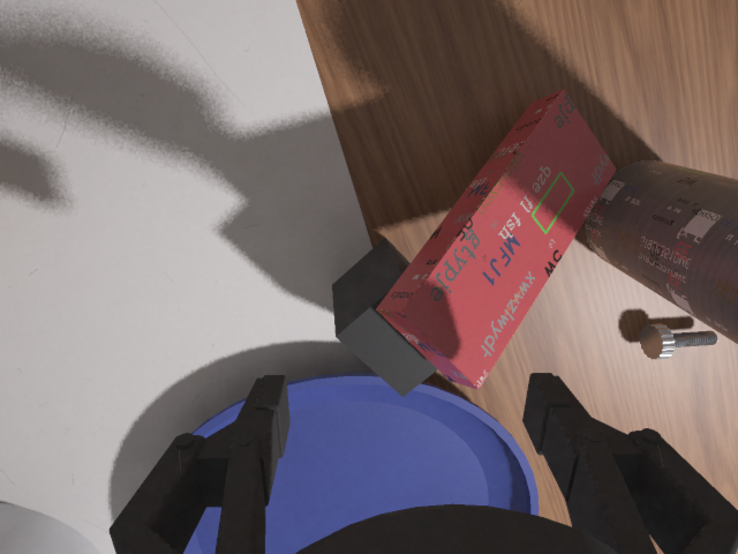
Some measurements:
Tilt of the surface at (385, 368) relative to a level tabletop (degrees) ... 0°
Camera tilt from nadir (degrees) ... 23°
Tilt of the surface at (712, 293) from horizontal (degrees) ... 90°
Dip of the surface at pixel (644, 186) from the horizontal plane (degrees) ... 90°
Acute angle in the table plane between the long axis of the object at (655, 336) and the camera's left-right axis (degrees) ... 1°
